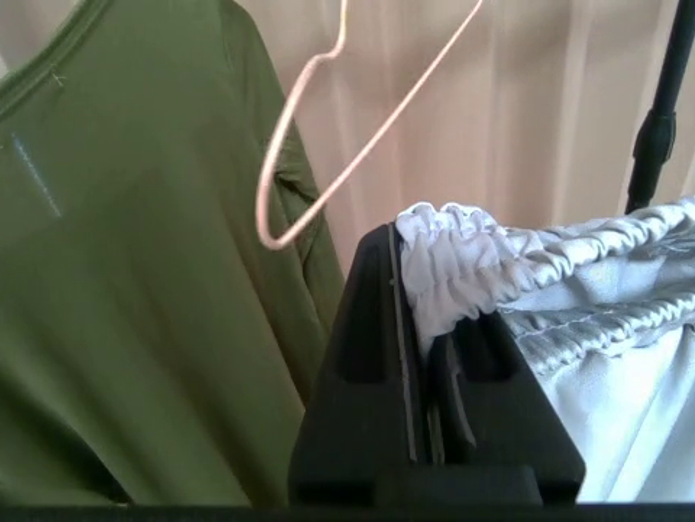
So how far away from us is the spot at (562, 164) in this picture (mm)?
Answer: Around 786 millimetres
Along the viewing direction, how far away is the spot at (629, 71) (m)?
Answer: Around 0.714 metres
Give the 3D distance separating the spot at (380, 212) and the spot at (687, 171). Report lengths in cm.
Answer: Around 60.2 centimetres
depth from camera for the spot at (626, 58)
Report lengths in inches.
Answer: Around 27.6 inches
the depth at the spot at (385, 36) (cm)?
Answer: Around 62.3 centimetres
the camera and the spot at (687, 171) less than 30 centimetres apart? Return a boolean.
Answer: False
